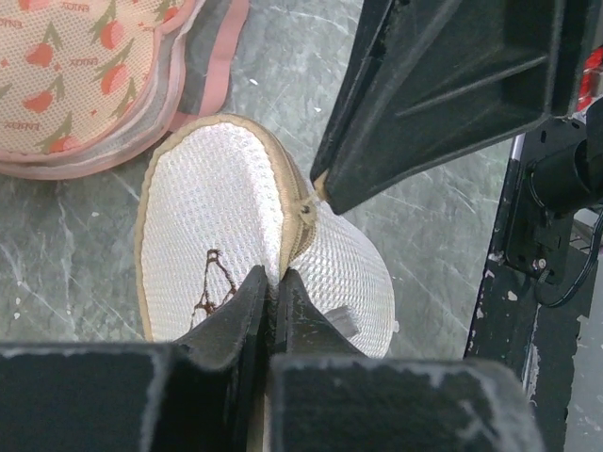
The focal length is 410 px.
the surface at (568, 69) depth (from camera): 4.9 in.
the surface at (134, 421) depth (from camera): 1.2 in.
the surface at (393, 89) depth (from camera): 4.7 in.
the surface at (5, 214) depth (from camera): 12.3 in.
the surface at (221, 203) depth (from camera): 6.3 in.
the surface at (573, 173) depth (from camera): 14.7 in.
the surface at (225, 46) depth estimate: 15.3 in.
